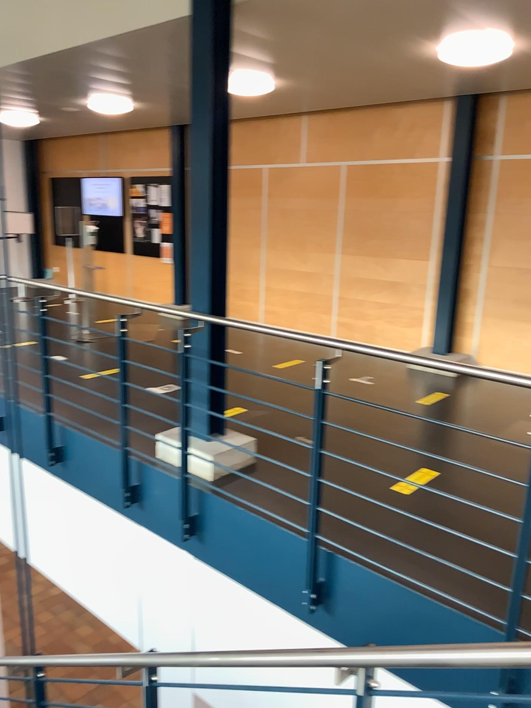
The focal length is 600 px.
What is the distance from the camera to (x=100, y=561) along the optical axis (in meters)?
4.16

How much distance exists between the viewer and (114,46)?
4.17 m

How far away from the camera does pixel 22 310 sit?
2.60 meters

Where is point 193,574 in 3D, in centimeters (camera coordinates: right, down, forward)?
(-42, 128, 347)

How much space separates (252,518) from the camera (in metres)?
3.07

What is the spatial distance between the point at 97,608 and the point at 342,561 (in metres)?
2.39

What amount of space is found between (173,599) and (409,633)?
5.47 feet

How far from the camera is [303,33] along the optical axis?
11.6 ft

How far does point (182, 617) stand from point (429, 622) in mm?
1716

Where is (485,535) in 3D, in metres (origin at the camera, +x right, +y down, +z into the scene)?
(1.04, 0.85, 2.81)

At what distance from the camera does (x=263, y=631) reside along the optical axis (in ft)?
10.5

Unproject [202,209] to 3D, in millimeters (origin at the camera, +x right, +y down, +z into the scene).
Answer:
(-360, -816, 3363)

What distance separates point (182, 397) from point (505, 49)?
9.63ft

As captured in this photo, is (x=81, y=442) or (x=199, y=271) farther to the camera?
(x=81, y=442)

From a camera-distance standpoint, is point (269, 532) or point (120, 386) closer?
point (269, 532)

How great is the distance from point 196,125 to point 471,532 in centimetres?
260

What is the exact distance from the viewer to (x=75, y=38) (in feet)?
12.6

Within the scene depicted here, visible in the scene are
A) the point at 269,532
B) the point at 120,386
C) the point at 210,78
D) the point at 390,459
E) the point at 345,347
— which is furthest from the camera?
the point at 390,459

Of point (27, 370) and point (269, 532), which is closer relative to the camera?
point (27, 370)

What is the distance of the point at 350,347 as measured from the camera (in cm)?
264

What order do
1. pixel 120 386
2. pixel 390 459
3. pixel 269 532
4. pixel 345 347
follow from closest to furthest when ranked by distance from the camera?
pixel 345 347, pixel 269 532, pixel 120 386, pixel 390 459

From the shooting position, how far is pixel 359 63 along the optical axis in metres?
4.18

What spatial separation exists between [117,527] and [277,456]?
1.21 metres
